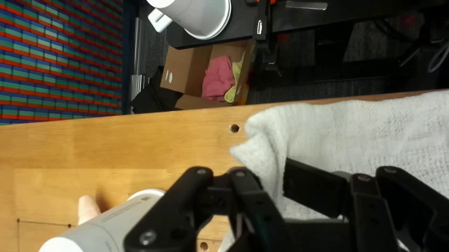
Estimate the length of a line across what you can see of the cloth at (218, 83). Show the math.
True size ≈ 20.9 cm
Opposite edges: (214, 100), (225, 55)
Apparent size = sqrt((225 - 214)^2 + (100 - 55)^2) = 46 px
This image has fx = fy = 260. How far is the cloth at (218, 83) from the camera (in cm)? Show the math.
Depth = focal length * true size / apparent size = 260 * 20.9 / 46 = 118.1 cm
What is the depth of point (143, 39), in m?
1.39
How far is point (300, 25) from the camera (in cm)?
37.6
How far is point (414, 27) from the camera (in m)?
0.93
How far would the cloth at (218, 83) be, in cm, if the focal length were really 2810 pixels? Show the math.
Depth = focal length * true size / apparent size = 2810 * 20.9 / 46 = 1276.7 cm
